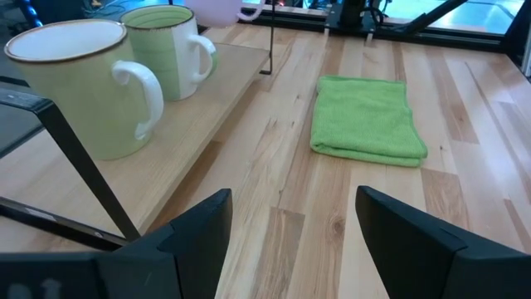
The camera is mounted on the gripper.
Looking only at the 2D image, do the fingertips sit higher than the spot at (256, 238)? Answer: Yes.
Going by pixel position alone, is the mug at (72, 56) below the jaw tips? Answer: No.
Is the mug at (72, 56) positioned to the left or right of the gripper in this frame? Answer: The mug at (72, 56)? left.
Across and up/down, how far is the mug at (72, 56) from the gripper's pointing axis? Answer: You'd move 0.168 m left and 0.054 m up.
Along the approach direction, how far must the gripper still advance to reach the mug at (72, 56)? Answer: 0.130 m forward.
